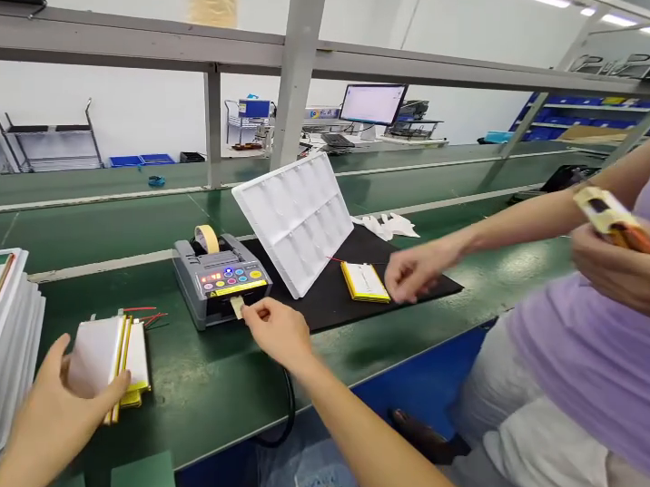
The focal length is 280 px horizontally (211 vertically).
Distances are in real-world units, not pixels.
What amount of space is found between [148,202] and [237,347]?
630 mm

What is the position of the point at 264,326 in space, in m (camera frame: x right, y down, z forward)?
(-0.076, 0.135, 0.363)

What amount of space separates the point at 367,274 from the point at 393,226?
1.098ft

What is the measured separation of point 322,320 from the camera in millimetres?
545

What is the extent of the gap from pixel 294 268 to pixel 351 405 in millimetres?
274

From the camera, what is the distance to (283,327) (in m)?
0.366

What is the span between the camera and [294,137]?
54.9 cm

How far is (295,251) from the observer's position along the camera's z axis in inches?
22.41

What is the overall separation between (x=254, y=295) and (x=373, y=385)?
90.9cm

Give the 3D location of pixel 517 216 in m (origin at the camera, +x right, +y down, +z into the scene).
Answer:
(0.261, -0.056, 0.505)

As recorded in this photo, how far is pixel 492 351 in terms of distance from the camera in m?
0.555

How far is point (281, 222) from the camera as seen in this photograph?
527mm

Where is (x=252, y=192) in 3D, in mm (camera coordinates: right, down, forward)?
(-118, -112, 459)

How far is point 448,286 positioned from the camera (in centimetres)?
70.3

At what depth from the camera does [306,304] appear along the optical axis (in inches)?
22.13

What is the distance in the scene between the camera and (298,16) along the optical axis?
0.412m
